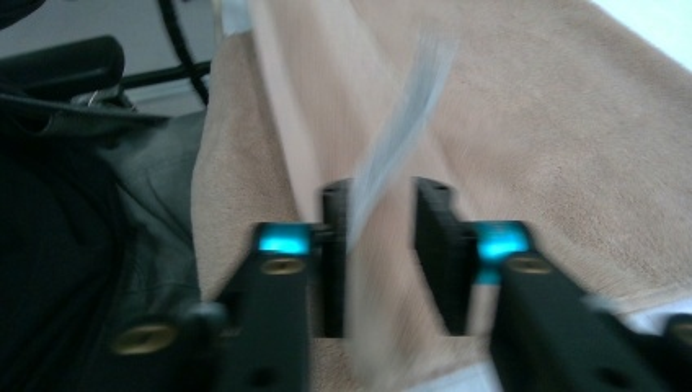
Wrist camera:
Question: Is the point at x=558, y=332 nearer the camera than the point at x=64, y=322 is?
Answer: Yes

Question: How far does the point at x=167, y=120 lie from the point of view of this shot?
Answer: 39.0 cm

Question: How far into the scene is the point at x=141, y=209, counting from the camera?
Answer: 31.3 cm

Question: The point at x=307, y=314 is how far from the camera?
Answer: 5.9 cm

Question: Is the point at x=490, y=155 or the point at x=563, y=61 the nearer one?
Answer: The point at x=490, y=155

